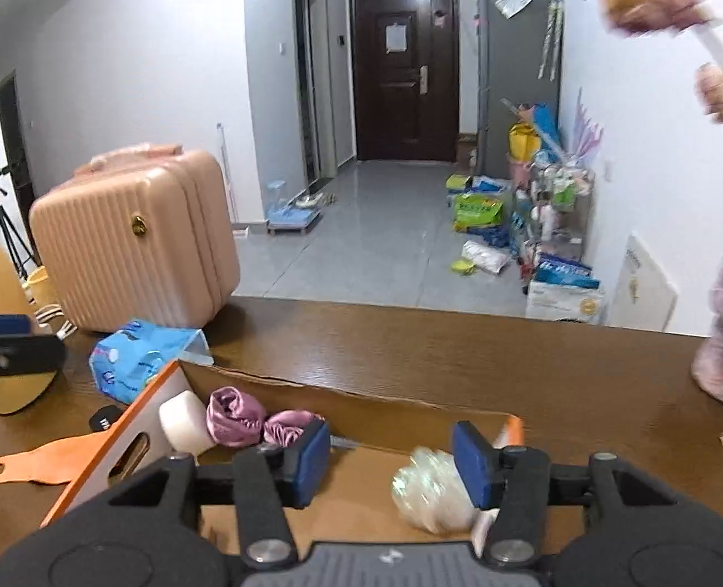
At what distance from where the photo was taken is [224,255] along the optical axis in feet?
1.805

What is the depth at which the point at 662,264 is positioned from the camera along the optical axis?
0.944 meters

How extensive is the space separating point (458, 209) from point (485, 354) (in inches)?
91.82

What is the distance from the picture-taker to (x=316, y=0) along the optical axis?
125.90 inches

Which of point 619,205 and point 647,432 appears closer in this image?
point 647,432

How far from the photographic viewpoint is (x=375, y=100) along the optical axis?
4255mm

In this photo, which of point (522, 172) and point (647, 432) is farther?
point (522, 172)

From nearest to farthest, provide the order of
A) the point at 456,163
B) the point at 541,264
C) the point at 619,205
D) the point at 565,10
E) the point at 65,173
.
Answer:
the point at 619,205 < the point at 541,264 < the point at 565,10 < the point at 65,173 < the point at 456,163

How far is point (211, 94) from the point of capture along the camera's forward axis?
2.414 meters

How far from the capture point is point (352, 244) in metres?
2.657

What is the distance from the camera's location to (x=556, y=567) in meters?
0.044

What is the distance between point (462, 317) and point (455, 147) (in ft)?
13.860

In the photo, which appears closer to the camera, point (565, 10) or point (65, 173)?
point (565, 10)

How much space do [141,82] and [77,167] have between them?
1114 millimetres

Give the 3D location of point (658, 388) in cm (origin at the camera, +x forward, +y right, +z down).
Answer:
(38.3, 34.6, 10.4)

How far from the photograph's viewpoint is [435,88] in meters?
4.043

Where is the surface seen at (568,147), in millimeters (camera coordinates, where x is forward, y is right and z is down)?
(2080, 1177, -880)

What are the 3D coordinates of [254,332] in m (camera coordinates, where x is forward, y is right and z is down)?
(0.539, -0.143, 0.050)

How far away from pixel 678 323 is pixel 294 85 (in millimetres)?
3151

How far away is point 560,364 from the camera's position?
438 mm

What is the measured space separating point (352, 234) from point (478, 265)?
3.062ft

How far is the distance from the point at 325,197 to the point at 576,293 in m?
2.405

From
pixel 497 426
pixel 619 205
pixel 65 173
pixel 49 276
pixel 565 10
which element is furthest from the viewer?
pixel 65 173
